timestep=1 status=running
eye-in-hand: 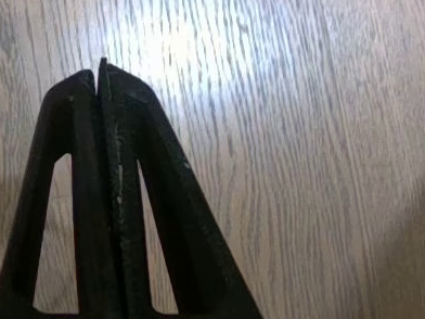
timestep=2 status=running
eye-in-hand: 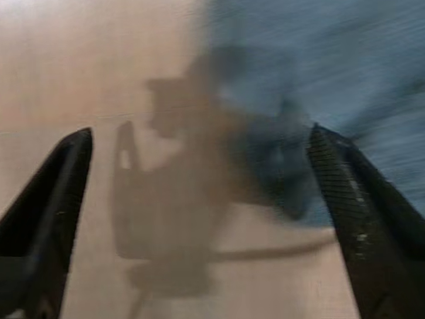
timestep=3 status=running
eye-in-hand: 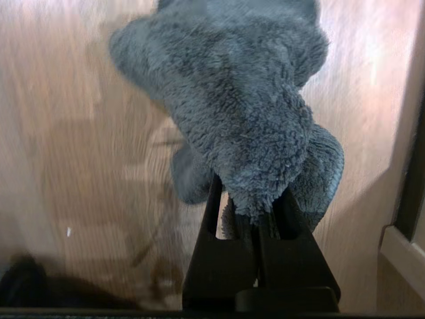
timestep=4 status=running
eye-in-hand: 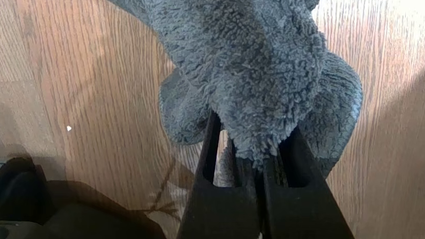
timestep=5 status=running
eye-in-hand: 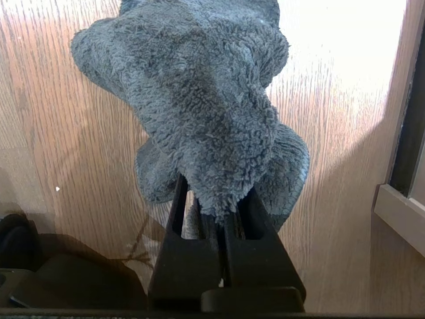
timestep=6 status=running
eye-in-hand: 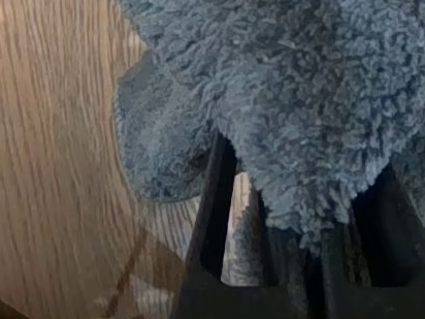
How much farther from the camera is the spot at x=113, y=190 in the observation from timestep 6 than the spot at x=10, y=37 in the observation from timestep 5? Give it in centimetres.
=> 13.5cm.
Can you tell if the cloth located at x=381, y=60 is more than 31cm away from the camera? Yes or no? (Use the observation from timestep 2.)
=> No.
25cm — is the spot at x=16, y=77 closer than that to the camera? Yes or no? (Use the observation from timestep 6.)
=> No.
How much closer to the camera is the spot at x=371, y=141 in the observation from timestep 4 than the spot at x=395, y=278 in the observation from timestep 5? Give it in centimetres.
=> 12.4cm.
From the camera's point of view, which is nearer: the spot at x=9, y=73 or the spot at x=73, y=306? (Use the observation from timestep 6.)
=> The spot at x=9, y=73.
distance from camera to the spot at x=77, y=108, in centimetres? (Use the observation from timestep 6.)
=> About 49.0cm.
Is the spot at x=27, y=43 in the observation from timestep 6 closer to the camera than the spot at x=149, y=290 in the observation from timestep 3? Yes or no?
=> Yes.
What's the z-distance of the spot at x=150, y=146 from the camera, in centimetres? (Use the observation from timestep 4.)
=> About 52.5cm.
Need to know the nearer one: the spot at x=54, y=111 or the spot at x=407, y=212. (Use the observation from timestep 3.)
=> The spot at x=54, y=111.
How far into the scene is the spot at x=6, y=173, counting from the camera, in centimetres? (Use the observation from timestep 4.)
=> About 46.6cm.
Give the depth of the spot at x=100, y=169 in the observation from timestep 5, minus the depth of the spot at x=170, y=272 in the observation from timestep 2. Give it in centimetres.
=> 26.2cm.
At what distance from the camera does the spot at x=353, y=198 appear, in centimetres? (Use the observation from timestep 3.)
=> About 51.5cm.
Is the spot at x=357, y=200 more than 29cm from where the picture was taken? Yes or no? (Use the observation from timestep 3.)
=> Yes.
